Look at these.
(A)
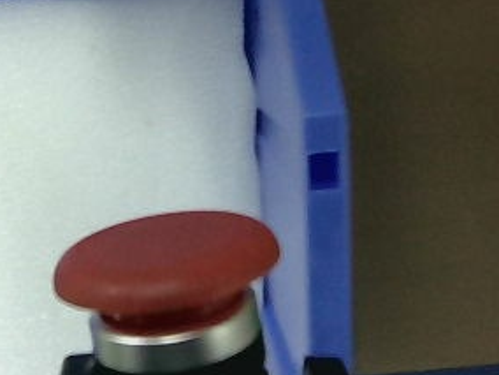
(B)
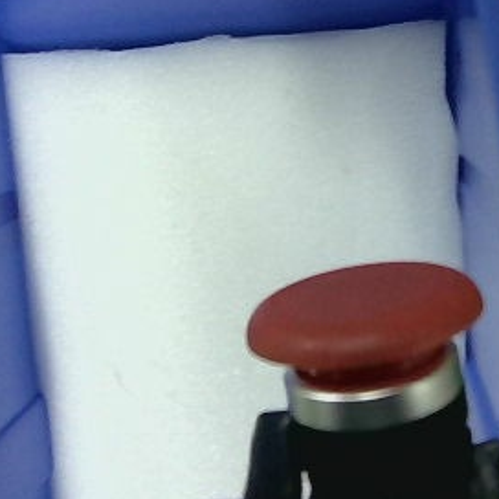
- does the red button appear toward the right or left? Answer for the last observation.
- right
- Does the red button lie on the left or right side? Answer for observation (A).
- left
